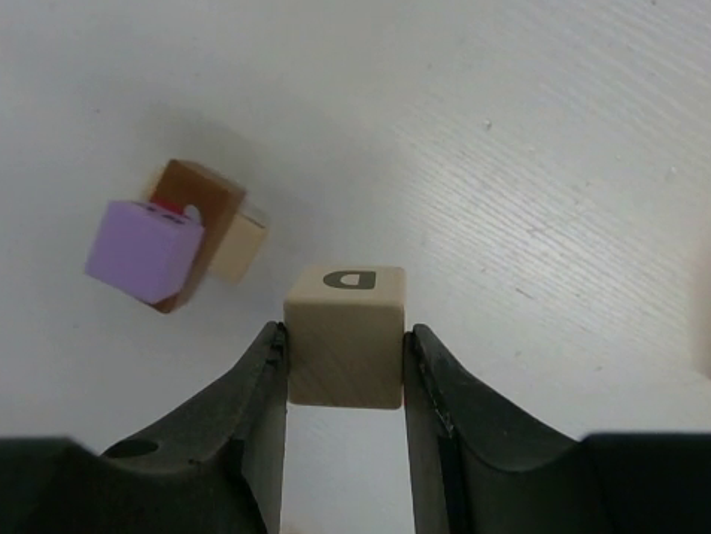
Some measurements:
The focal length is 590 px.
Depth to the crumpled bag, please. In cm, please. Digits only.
not found
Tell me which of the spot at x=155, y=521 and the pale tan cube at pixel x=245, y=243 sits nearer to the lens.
spot at x=155, y=521
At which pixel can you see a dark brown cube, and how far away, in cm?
x=209, y=190, 24.2 cm
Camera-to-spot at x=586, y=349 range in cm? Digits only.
28.6
